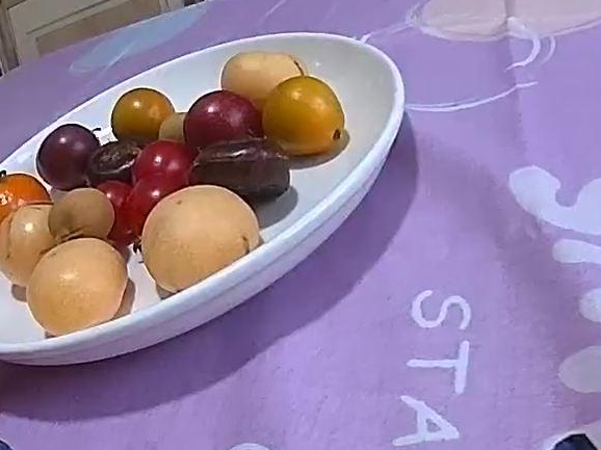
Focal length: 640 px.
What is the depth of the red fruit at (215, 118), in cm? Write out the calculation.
Real size ~ 3.7 cm
Edges: (184, 125), (258, 109)
Apparent size = sqrt((258 - 184)**2 + (125 - 109)**2) = 76 px
Depth = focal length * real size / apparent size = 640 * 3.7 / 76 = 31.2 cm
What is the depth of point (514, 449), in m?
0.16
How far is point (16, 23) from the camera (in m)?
1.49
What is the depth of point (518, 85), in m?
0.32
